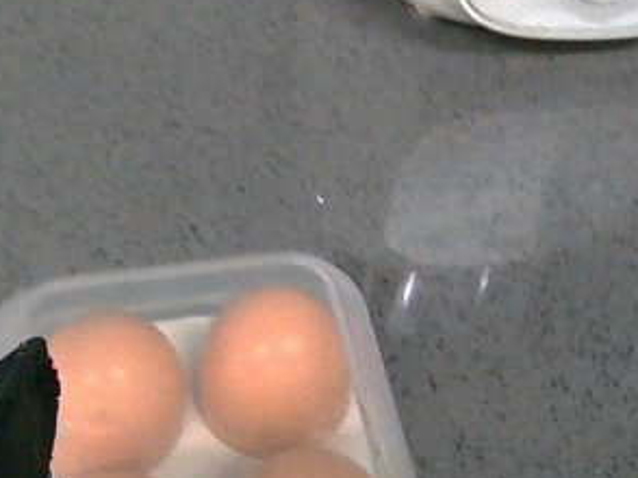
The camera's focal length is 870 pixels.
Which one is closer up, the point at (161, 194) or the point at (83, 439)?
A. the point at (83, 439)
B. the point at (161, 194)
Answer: A
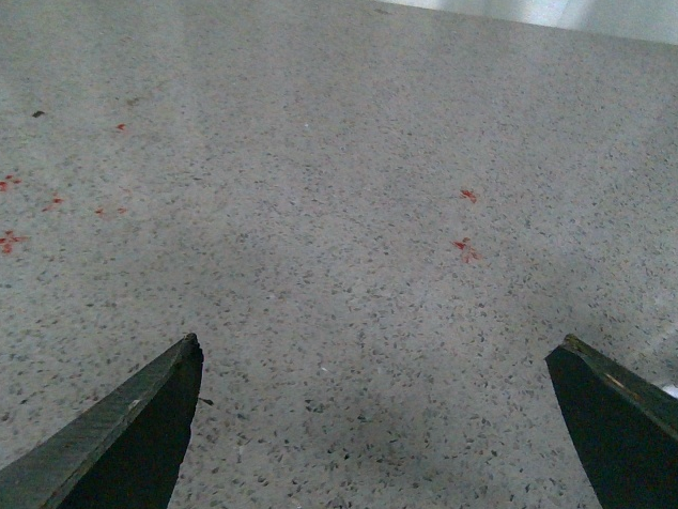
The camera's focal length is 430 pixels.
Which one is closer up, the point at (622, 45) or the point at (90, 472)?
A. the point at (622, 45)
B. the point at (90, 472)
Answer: B
